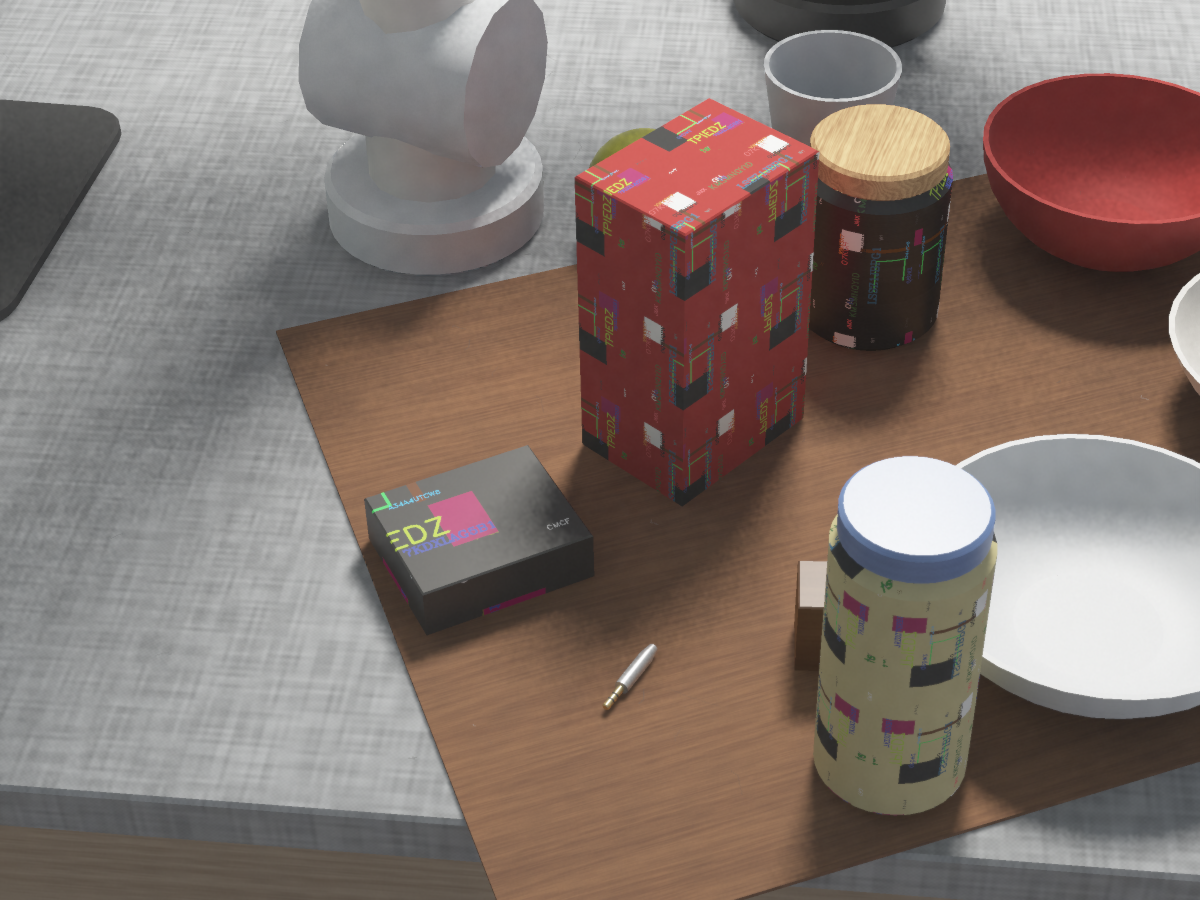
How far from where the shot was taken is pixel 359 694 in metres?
0.962

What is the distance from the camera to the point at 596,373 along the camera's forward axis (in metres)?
1.045

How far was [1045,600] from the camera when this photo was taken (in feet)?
3.252

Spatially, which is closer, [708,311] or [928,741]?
[928,741]

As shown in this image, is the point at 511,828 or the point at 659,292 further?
the point at 659,292

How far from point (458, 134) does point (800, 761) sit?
402 mm

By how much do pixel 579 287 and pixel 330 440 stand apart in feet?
0.539

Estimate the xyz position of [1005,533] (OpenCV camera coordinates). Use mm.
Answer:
(192, 40, 1013)

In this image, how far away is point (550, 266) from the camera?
1206mm

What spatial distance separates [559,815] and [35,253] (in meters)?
0.503

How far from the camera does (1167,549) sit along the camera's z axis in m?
1.004

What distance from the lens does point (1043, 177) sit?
1.238m

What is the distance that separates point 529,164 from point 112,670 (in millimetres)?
404

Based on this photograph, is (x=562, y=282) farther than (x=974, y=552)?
Yes

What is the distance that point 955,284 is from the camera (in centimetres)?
118.3

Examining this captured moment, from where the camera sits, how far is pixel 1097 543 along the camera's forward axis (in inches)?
39.93

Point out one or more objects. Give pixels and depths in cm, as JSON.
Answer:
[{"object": "bowl", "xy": [1094, 575], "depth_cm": 100.3}]

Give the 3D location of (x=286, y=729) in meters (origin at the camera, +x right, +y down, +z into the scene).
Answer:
(-0.139, 0.124, 0.947)
